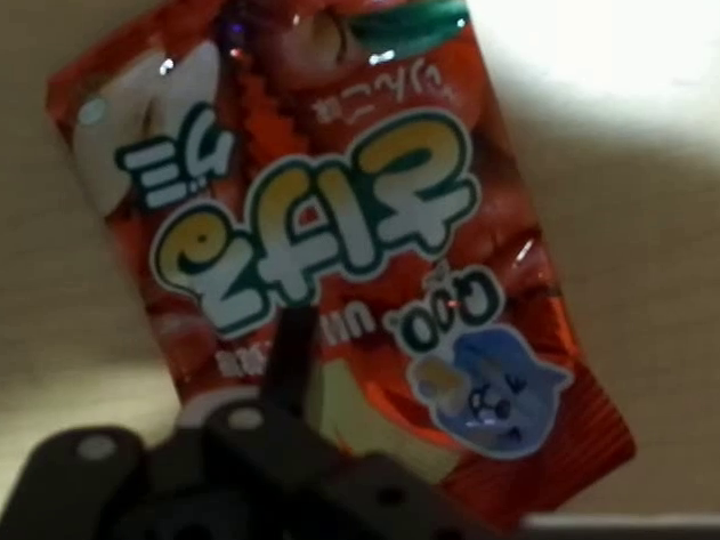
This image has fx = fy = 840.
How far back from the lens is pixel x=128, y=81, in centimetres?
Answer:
approximately 19.9 centimetres
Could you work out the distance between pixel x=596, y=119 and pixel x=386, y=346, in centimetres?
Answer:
approximately 7.3 centimetres
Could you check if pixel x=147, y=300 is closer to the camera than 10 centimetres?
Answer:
no
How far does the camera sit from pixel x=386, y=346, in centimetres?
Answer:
approximately 18.3 centimetres
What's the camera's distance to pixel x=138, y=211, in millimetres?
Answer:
approximately 199 millimetres
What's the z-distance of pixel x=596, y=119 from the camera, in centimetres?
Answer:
approximately 19.4 centimetres
